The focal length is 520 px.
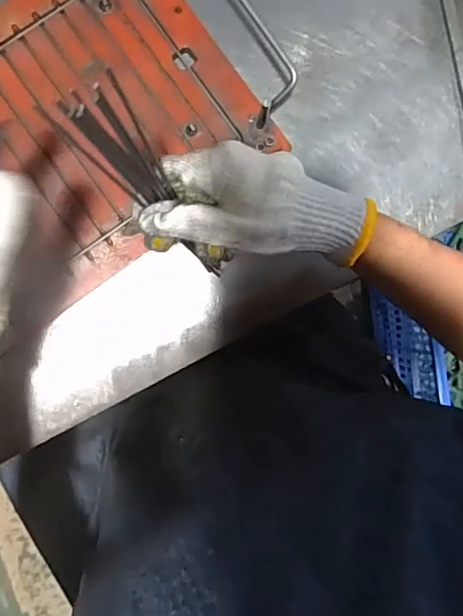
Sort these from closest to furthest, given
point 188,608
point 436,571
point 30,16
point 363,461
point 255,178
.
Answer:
point 436,571, point 188,608, point 363,461, point 255,178, point 30,16

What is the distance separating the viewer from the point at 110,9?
1.343 ft

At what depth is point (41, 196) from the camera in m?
0.414

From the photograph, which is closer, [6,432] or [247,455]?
[247,455]

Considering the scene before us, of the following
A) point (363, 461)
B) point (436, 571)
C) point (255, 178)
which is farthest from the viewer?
point (255, 178)

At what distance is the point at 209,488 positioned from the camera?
0.996 feet

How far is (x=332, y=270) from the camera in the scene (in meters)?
0.428

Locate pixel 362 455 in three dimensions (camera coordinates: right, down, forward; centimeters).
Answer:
(6.6, 7.4, 27.3)

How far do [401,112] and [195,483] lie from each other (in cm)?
34.8

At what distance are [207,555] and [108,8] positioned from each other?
40.9 cm

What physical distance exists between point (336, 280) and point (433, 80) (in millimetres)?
200

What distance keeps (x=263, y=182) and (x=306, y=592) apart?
0.681 feet

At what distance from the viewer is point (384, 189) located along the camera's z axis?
0.448 metres

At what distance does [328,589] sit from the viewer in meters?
0.225

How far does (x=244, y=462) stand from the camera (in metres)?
0.310

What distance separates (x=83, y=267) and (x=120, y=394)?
0.112 meters

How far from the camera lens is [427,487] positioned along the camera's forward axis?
0.810 feet

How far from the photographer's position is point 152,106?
41.5 cm

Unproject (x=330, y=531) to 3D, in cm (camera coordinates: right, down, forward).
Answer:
(4.4, 10.0, 24.5)

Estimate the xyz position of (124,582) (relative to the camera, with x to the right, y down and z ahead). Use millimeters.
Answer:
(-53, 134, 267)

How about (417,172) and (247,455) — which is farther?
(417,172)

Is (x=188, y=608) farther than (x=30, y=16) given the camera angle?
No

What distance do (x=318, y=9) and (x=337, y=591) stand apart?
44.2 centimetres
